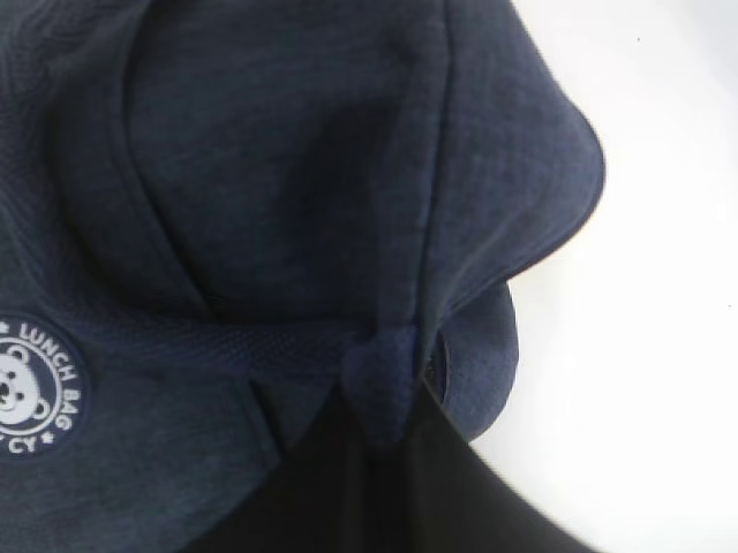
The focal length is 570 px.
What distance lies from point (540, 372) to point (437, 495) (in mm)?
296

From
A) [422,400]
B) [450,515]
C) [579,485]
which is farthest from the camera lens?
[579,485]

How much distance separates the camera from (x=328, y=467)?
3.15 inches

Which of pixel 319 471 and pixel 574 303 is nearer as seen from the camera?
pixel 319 471

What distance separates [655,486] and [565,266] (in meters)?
0.151

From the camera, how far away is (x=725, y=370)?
0.386 metres

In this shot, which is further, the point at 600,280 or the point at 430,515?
the point at 600,280

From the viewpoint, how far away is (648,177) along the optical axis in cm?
37.9

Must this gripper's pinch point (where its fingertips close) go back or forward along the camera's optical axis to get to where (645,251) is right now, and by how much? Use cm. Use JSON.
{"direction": "forward", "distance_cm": 25.6}

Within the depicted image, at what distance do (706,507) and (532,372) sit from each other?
0.496ft

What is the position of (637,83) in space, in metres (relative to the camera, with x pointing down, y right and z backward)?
(-0.117, 0.180, -0.384)

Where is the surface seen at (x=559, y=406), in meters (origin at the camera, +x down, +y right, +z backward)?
(0.091, 0.118, -0.351)

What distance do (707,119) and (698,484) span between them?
0.245 meters

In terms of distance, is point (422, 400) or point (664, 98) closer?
point (422, 400)

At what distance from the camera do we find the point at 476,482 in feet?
0.251

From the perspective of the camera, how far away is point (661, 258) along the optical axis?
1.245 feet

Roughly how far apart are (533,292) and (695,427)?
0.479 feet

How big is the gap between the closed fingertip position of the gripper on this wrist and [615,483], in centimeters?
29.9

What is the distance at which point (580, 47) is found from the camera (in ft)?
1.232

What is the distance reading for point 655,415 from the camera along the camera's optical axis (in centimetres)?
36.9

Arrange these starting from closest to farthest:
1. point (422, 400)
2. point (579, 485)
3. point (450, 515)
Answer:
point (450, 515)
point (422, 400)
point (579, 485)

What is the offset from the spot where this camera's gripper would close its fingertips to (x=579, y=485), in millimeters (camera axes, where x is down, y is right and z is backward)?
(104, 126, -229)

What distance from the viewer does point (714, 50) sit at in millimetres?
402

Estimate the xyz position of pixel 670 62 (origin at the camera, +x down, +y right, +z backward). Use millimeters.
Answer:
(-134, 206, -392)

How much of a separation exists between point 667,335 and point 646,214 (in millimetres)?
81

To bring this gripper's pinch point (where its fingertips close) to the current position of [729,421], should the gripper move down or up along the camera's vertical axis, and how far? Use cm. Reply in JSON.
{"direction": "down", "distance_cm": 7.4}

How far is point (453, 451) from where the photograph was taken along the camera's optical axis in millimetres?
84
